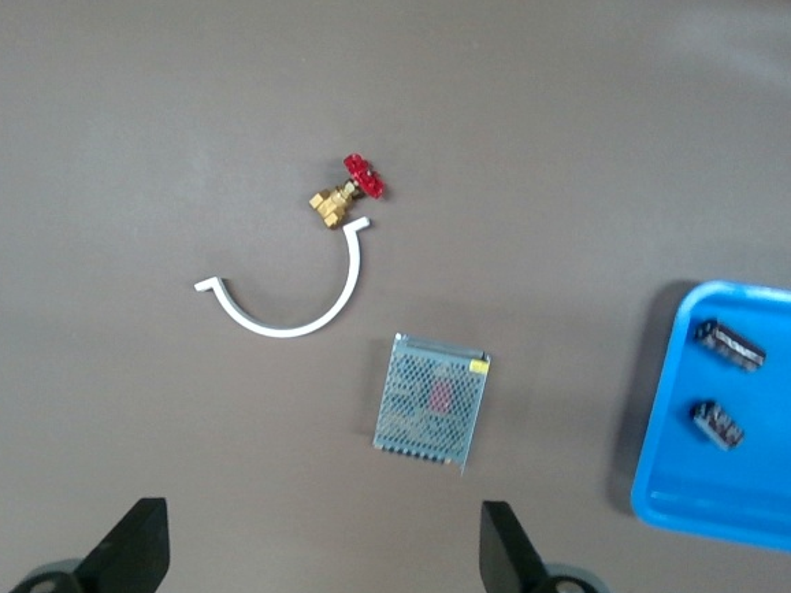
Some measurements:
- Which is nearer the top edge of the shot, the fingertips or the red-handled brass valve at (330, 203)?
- the red-handled brass valve at (330, 203)
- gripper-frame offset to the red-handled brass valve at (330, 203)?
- left 1.8 cm, up 15.7 cm and forward 39.6 cm
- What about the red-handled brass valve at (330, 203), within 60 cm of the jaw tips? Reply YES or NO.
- YES
